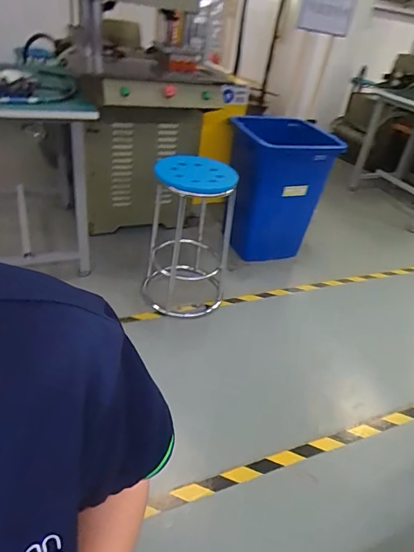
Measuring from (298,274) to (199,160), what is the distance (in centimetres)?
97.2

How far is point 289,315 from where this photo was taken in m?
1.789

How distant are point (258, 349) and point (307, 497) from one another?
59.5cm

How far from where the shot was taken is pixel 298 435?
4.338ft

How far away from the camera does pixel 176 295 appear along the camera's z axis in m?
1.889

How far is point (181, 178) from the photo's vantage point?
147.0 centimetres

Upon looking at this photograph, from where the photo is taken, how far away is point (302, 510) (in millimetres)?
1115

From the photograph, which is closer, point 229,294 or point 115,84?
point 115,84

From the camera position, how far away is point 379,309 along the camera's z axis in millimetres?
2245

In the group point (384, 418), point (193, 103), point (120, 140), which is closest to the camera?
point (384, 418)

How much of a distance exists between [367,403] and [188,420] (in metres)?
0.666

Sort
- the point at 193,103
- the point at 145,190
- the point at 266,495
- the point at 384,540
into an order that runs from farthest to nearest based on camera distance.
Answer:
the point at 145,190
the point at 193,103
the point at 266,495
the point at 384,540

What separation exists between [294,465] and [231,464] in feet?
0.667

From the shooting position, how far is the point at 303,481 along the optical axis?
1.185 meters

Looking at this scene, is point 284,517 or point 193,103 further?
point 193,103

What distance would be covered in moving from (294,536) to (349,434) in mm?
406

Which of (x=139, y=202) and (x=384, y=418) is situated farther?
(x=139, y=202)

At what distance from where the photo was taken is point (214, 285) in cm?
194.4

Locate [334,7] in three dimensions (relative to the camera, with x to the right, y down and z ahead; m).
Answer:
(0.662, -1.402, 2.031)

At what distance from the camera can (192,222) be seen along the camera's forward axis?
2.557 m

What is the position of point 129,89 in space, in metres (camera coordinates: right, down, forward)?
(-0.297, -0.712, 1.488)

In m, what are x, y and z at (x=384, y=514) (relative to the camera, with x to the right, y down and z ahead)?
(0.487, 0.657, 1.069)

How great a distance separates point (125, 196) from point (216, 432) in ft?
4.321
